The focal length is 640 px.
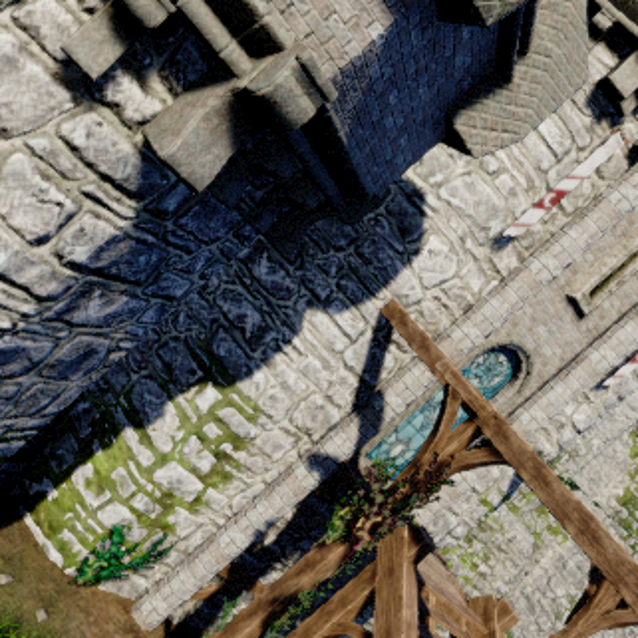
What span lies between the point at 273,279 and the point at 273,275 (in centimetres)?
8

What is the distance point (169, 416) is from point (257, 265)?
10.5ft

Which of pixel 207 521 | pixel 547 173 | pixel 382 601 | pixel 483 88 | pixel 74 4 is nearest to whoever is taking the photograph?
pixel 74 4

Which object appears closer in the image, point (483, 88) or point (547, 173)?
point (483, 88)

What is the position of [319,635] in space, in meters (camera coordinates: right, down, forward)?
(0.04, 4.76, 9.96)

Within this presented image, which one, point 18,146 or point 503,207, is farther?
point 503,207

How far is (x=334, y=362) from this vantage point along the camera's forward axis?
1186cm

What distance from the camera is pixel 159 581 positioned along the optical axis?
42.6ft

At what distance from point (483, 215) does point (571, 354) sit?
420 centimetres

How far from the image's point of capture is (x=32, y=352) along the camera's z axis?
6.55 meters

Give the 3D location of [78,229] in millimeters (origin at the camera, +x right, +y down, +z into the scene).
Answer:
(-2059, -791, 5569)

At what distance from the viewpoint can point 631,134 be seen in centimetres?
1147

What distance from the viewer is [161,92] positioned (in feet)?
16.9

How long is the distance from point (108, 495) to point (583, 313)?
994 centimetres

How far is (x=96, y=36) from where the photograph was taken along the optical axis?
4719 mm

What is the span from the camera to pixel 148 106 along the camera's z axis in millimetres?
5177

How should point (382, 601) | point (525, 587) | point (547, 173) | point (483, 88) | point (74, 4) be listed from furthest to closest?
point (525, 587) > point (547, 173) > point (382, 601) > point (483, 88) > point (74, 4)

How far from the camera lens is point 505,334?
41.7ft

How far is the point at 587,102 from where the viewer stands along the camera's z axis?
434 inches

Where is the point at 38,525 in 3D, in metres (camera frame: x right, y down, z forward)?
(-5.15, 3.79, 12.32)

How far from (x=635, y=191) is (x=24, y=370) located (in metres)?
10.5

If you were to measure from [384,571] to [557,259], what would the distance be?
6.27 m

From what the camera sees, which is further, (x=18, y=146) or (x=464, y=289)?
(x=464, y=289)
